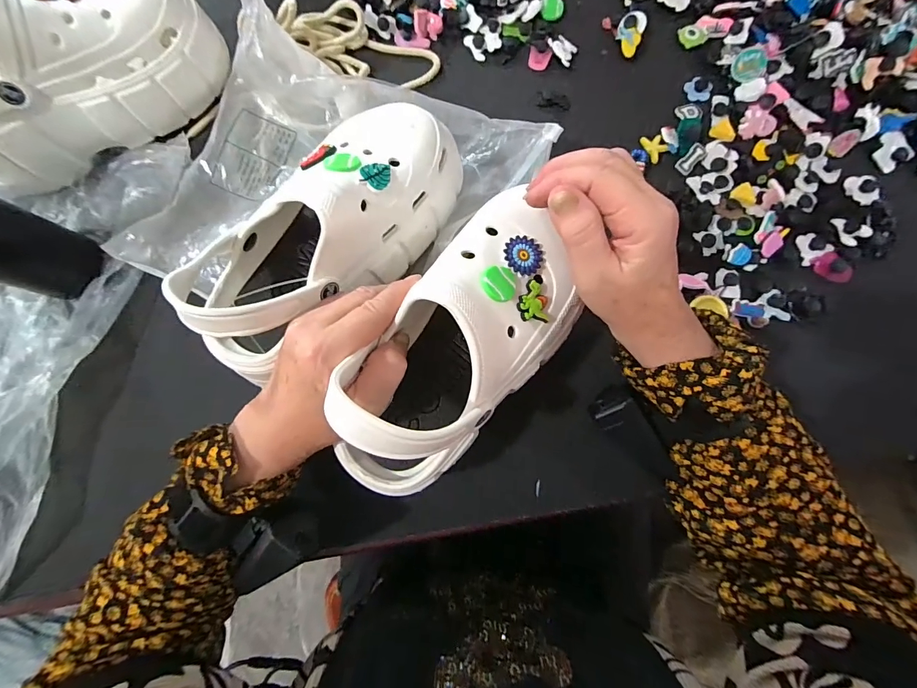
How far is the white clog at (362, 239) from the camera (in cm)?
28.3
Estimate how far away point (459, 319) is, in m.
0.20
